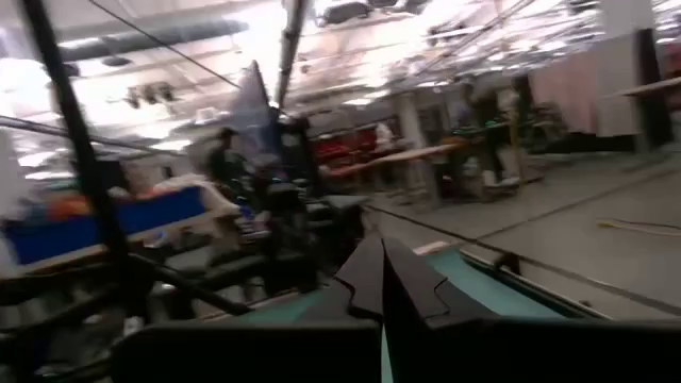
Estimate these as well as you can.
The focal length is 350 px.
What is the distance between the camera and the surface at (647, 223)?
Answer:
roughly 2.789 m
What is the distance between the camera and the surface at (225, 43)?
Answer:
roughly 4.032 m
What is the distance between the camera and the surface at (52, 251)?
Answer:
roughly 1.834 m
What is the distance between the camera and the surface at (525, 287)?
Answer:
roughly 0.633 m
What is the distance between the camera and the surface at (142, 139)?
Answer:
roughly 4.315 m
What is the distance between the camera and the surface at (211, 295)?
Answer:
roughly 0.804 m
